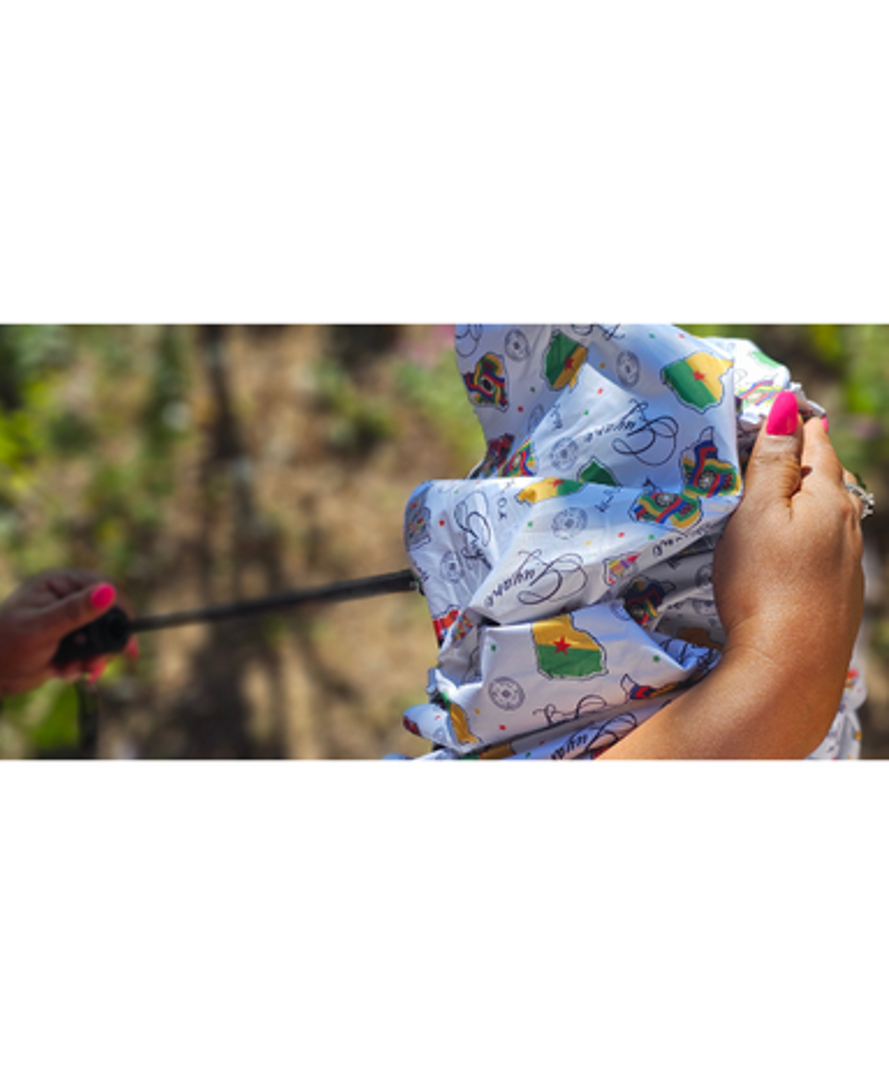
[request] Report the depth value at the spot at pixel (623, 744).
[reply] 65.7 cm.
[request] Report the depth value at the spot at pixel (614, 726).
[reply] 66.7 cm.
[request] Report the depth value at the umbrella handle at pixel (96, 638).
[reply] 89.1 cm.
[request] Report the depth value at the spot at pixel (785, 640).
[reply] 63.6 cm.
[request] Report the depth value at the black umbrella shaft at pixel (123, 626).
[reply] 90.2 cm.
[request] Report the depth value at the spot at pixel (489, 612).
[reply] 67.0 cm.
